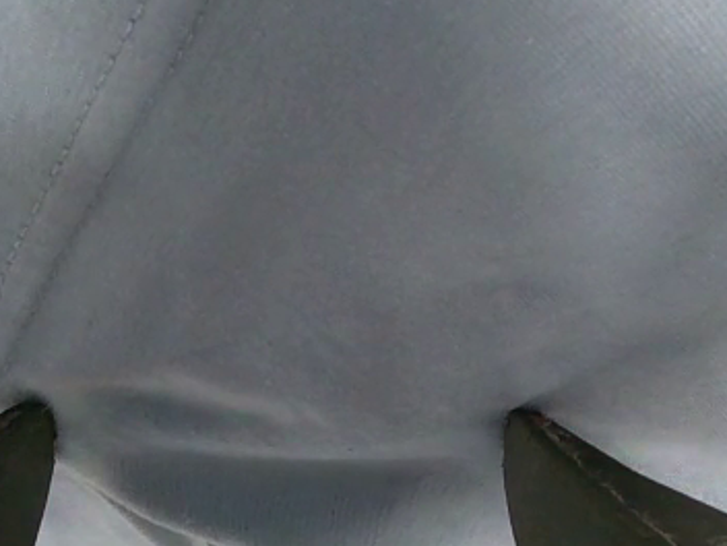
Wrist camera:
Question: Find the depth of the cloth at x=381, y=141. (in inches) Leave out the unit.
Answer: 4.2

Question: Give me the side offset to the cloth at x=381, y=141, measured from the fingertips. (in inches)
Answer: 0.6 to the right

